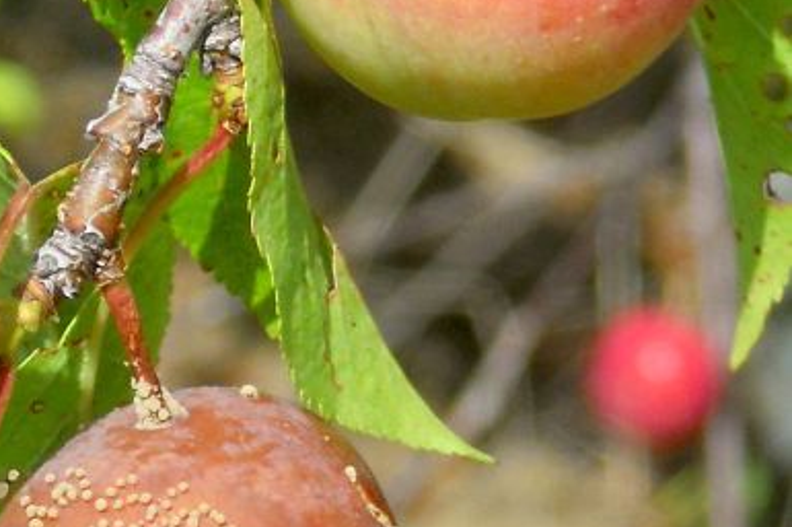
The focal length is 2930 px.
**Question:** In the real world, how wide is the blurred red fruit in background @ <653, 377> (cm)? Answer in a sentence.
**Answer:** I'd say 2.7 cm.

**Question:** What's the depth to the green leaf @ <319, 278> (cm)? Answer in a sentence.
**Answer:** I'd say 20.2 cm.

